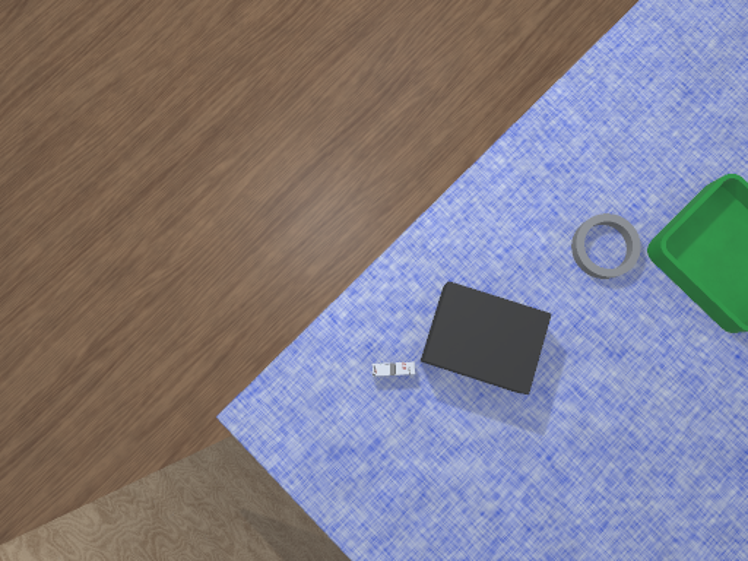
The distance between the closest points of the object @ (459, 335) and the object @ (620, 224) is 105 mm.
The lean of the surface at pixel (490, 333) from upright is 90 deg.
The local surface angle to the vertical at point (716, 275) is 90 deg.
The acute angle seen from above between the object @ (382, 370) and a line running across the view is 3 deg.
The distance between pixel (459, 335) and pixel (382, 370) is 131 mm.
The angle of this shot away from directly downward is 8 deg.
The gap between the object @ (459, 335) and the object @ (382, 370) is 10 mm.
